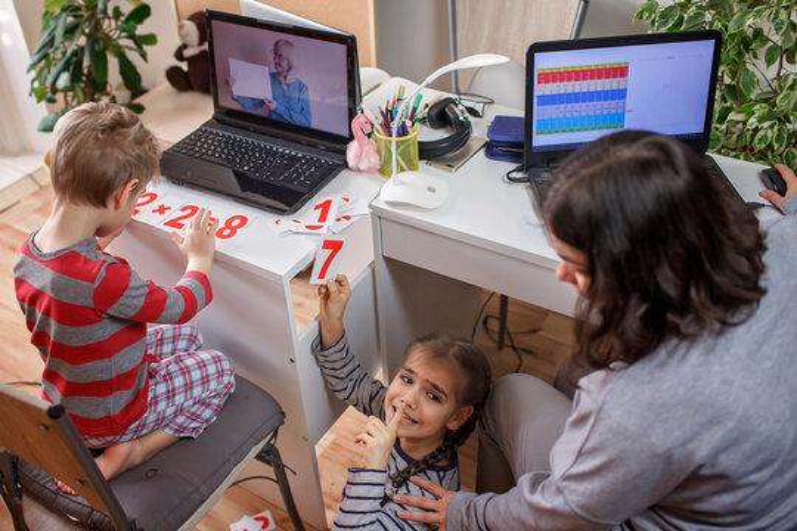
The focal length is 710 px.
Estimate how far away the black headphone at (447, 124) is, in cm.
157.7
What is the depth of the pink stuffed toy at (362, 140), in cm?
151.0
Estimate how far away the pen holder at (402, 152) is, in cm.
149.4
